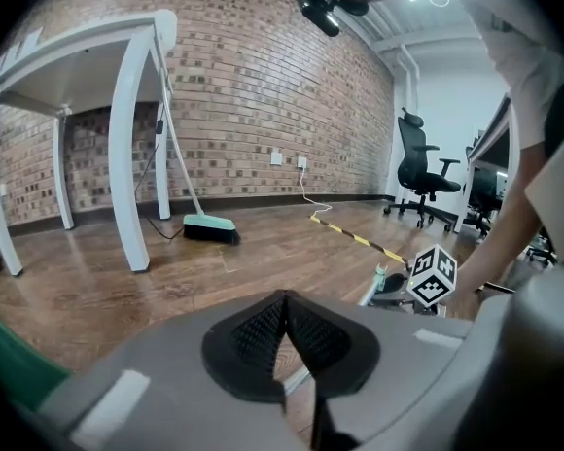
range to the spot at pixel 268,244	607 millimeters
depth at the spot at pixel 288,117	981 millimeters
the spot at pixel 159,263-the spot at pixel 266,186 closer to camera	The spot at pixel 159,263
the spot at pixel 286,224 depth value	844 millimeters
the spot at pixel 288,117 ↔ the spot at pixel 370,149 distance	1373 millimeters
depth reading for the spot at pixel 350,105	1237 millimeters
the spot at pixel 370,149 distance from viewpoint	1669 millimeters
